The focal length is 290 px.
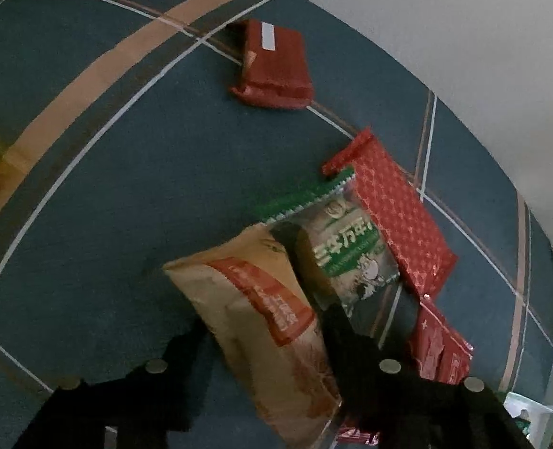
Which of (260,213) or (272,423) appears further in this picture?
(260,213)

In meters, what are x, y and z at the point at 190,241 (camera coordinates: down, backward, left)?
(0.008, -0.135, 0.041)

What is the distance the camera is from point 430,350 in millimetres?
133

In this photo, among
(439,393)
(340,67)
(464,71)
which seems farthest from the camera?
(464,71)

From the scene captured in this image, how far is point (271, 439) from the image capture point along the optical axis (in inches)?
4.67

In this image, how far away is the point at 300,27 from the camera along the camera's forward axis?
22.0cm

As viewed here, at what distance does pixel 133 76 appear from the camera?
0.147m

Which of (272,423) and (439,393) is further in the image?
(272,423)

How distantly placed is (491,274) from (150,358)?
0.954 feet

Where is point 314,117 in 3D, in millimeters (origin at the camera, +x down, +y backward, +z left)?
(-73, -188, -26)

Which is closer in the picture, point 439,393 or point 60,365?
point 439,393

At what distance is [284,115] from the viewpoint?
17.8 cm

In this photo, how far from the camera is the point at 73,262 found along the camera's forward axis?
11.0 cm

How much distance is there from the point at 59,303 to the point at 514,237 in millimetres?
425

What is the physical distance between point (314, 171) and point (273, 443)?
0.156 meters

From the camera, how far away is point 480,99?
253mm

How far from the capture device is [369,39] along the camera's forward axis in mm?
260

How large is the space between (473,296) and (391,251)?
114 millimetres

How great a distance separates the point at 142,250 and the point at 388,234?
0.451ft

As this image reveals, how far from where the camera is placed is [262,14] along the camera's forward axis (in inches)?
8.21

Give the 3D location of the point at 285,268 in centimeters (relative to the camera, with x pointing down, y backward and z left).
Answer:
(1.7, -10.8, -0.3)

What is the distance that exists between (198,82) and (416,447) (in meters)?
0.198

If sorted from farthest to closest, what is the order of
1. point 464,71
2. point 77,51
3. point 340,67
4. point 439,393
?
point 464,71
point 340,67
point 77,51
point 439,393
